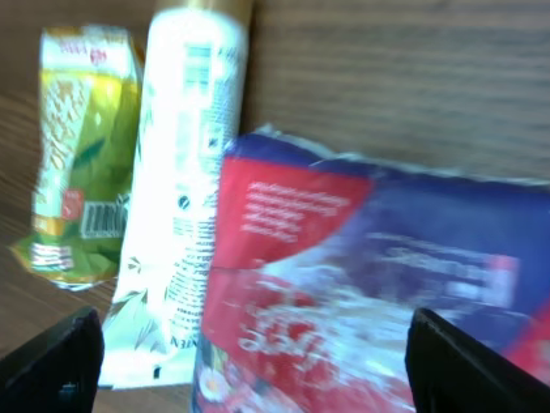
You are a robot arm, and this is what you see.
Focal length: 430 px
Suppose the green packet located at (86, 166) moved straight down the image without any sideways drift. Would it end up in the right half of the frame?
No.
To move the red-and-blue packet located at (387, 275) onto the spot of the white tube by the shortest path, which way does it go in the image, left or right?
Left.
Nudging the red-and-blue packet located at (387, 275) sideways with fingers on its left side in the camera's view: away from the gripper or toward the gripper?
Away from the gripper.
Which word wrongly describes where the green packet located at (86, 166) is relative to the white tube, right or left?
Right.
